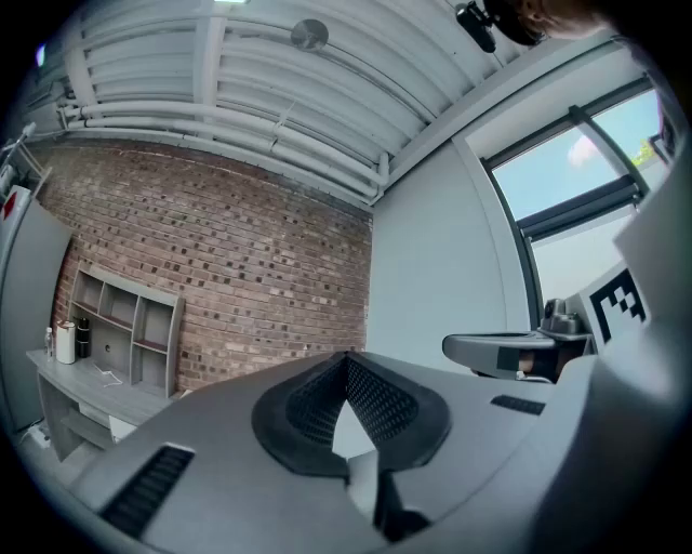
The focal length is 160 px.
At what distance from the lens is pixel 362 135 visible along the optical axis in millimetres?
1172

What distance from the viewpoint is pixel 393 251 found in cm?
136.1

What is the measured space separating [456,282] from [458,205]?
0.547 meters

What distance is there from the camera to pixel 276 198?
1.199m

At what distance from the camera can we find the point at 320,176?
126.4cm

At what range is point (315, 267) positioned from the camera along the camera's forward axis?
1.256m

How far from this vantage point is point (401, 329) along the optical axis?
3.603ft

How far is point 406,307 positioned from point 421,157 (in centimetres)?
127.5

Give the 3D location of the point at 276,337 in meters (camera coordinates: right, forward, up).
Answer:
(-0.451, 1.007, -0.405)

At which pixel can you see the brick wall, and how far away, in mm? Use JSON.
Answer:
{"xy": [237, 259], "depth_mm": 975}

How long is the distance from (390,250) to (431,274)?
461 mm

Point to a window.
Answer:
(584,161)

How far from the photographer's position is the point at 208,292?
33.24 inches

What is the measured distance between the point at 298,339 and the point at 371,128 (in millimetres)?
1805

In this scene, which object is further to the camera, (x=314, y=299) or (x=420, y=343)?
(x=314, y=299)

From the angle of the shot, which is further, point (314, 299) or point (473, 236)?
point (314, 299)

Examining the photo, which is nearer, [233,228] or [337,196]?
[233,228]

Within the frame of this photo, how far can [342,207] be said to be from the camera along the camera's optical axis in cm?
152.6

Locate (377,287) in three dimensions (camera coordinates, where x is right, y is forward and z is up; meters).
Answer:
(0.297, 1.406, -0.095)
